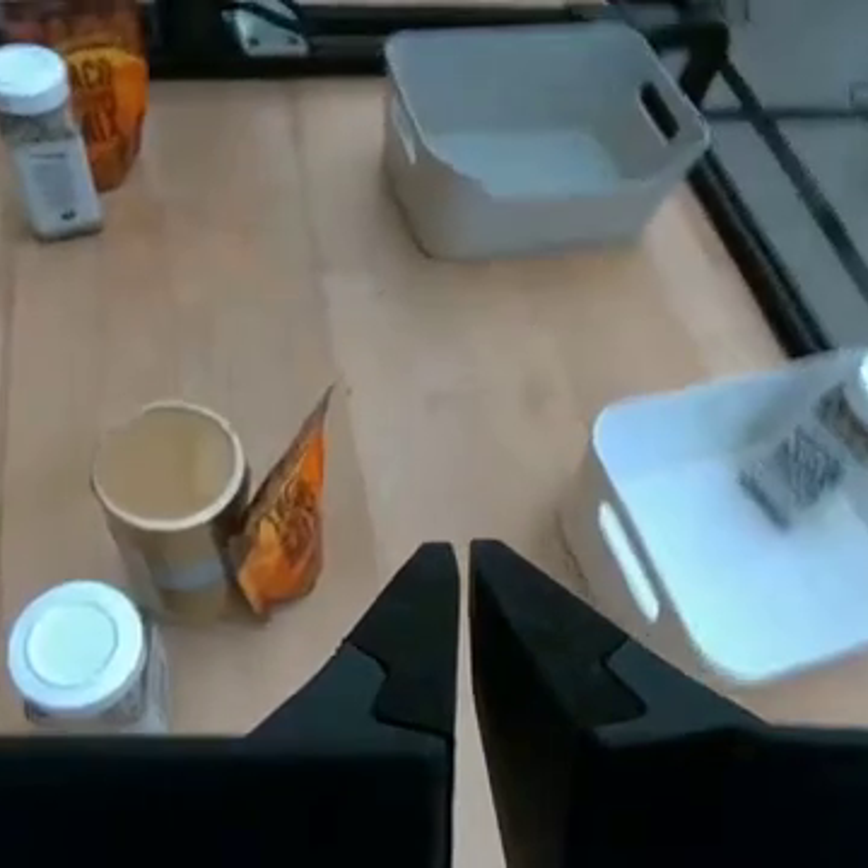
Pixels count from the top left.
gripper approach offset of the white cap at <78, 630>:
13 cm
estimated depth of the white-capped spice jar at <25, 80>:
41 cm
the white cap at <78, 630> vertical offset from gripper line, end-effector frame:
Down: 10 cm
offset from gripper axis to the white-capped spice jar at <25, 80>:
Left: 20 cm, then up: 9 cm
